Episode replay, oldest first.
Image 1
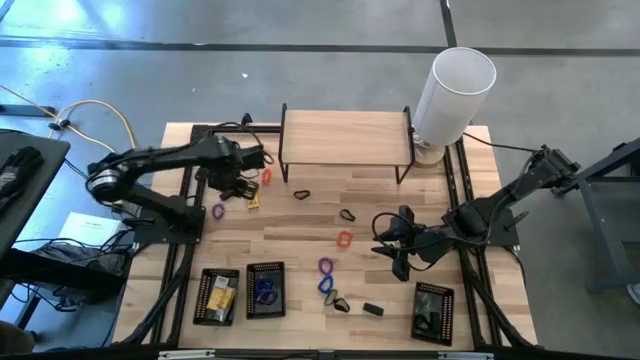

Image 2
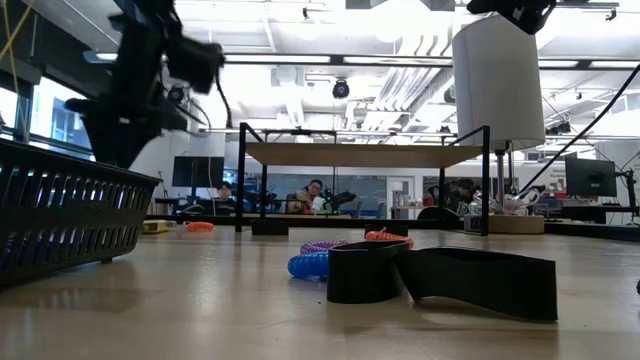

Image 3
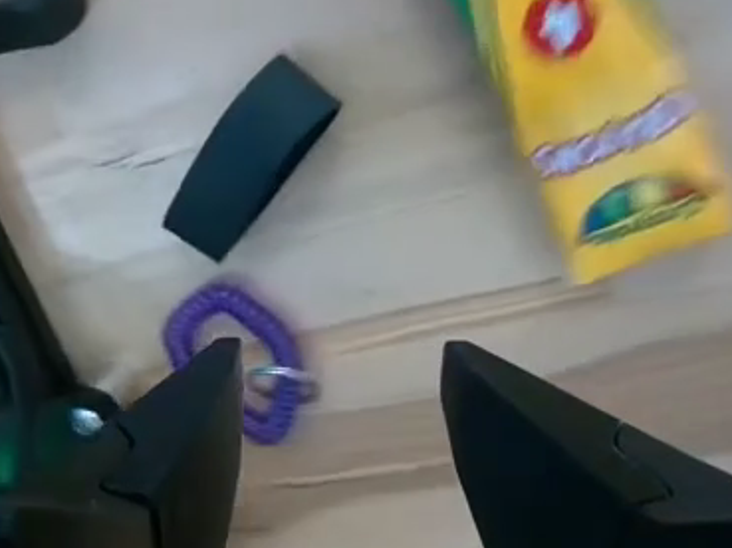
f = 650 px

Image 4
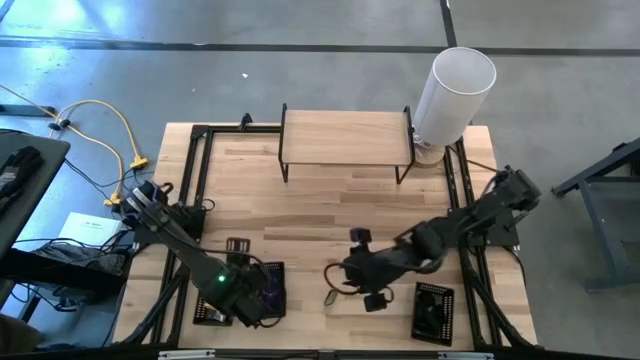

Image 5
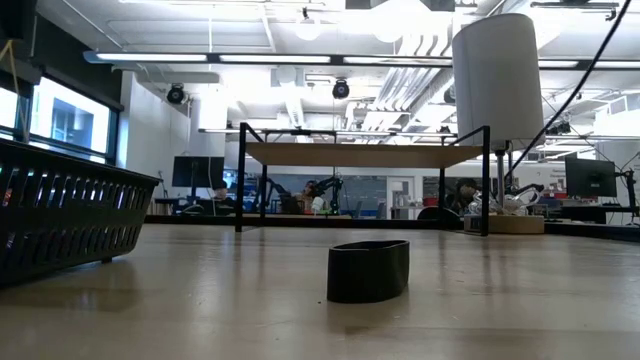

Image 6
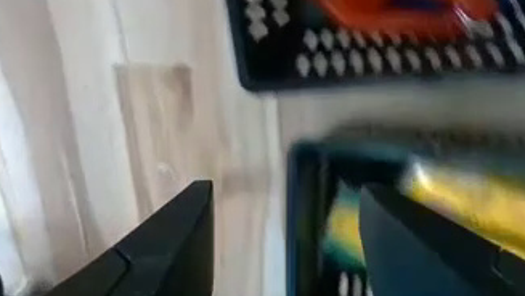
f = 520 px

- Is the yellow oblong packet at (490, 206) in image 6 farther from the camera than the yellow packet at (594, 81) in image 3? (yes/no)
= Yes.
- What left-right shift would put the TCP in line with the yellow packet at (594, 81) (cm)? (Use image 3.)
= 6.0 right
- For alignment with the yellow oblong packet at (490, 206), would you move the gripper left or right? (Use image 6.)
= right
